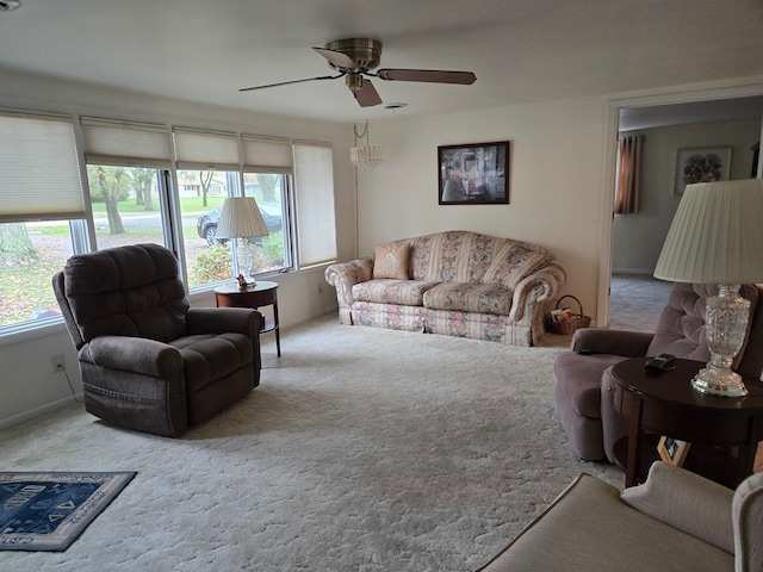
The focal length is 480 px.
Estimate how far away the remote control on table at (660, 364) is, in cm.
206.8
